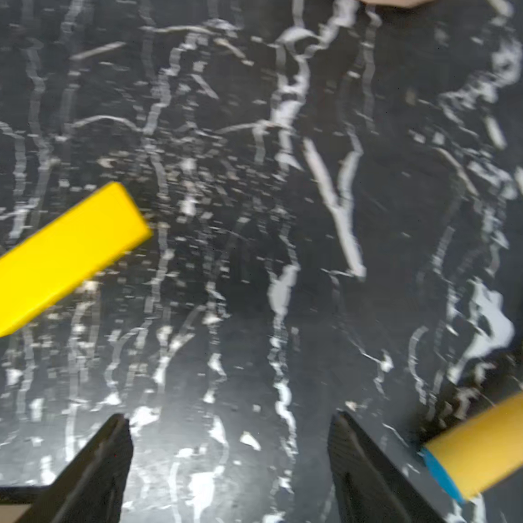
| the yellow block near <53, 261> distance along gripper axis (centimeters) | 7.1 |
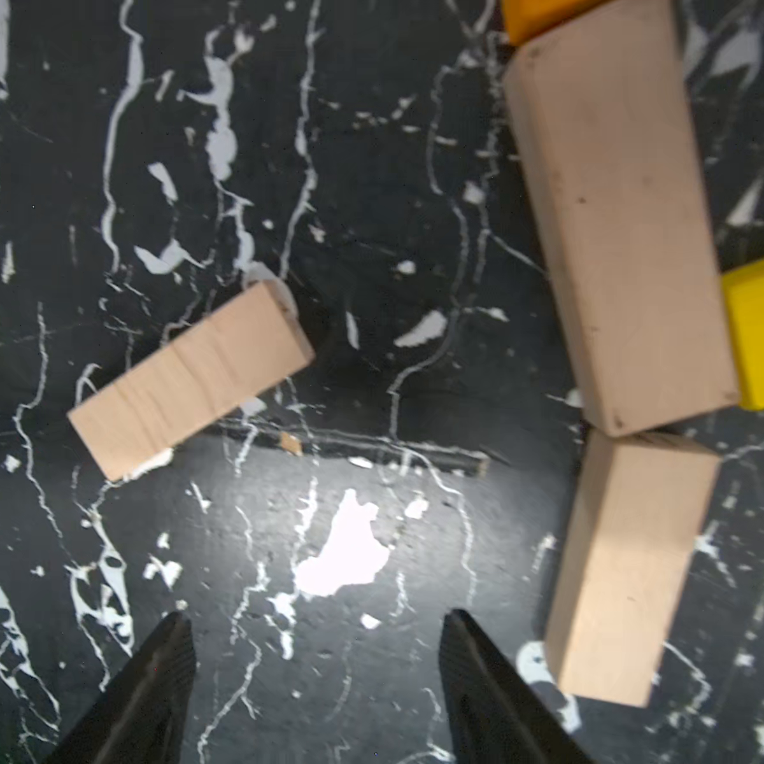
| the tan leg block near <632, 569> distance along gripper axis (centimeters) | 2.3 |
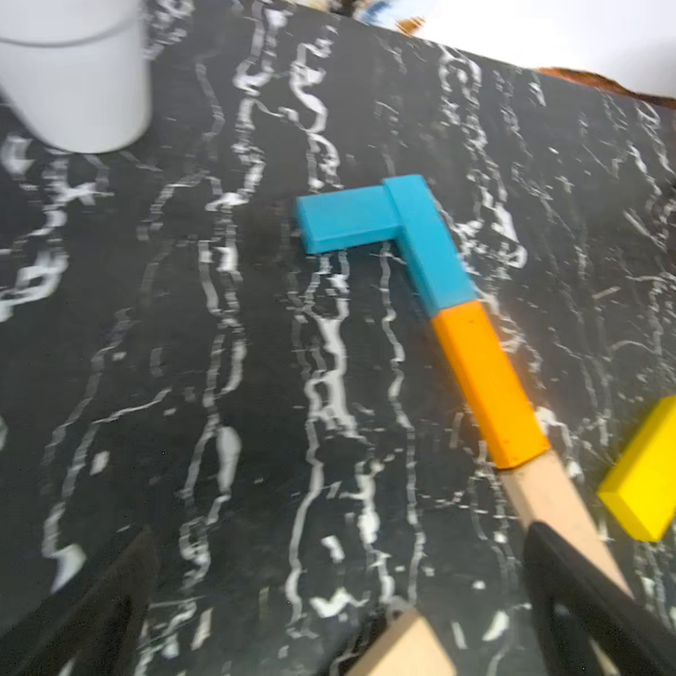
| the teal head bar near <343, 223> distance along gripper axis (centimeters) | 16.3 |
